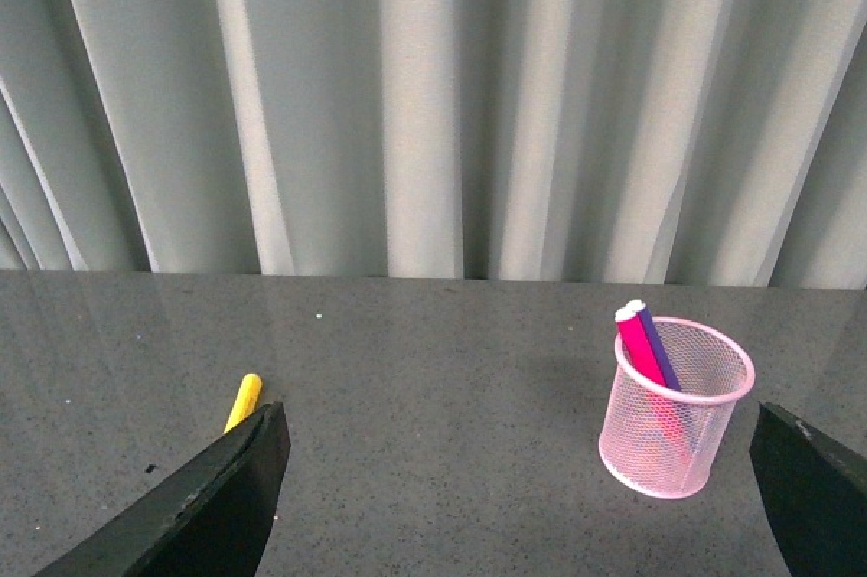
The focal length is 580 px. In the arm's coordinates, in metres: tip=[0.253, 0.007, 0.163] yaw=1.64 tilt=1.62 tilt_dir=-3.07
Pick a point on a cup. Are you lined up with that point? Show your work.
Cup: at (677, 407)
Going straight down, the gripper lands: below the image
Gap right in the image ≈ 0.129 m
Gap up in the image ≈ 0.205 m
Image right, in the arm's axes = (cos(yaw), sin(yaw)) = (cos(1.64), sin(1.64)) = (-0.069, 0.998)
Image up, in the arm's axes = (-sin(yaw), cos(yaw)) = (-0.998, -0.069)
Move = gap right × image right + gap up × image up = 0.129 × (-0.069, 0.998) + 0.205 × (-0.998, -0.069) = (-0.213, 0.115) m
New position = tip + move = (0.253, 0.007) + (-0.213, 0.115) = (0.040, 0.122) m
Distance to move = √((-0.213)² + 0.115²) = 0.242 m
Lined up (within 0.02 m)? 0.242 ≥ 0.02, so no
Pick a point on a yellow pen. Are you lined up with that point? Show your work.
Yellow pen: at (243, 403)
Going straight down, the gripper lands: below the image
Gap right in the image ≈ -0.175 m
Gap up in the image ≈ 0.290 m
Image right, in the arm's axes = (cos(yaw), sin(yaw)) = (cos(1.64), sin(1.64)) = (-0.069, 0.998)
Image up, in the arm's axes = (-sin(yaw), cos(yaw)) = (-0.998, -0.069)
Move = gap right × image right + gap up × image up = -0.175 × (-0.069, 0.998) + 0.290 × (-0.998, -0.069) = (-0.277, -0.195) m
New position = tip + move = (0.253, 0.007) + (-0.277, -0.195) = (-0.024, -0.188) m
Distance to move = √((-0.277)² + (-0.195)²) = 0.339 m
Lined up (within 0.02 m)? 0.339 ≥ 0.02, so no
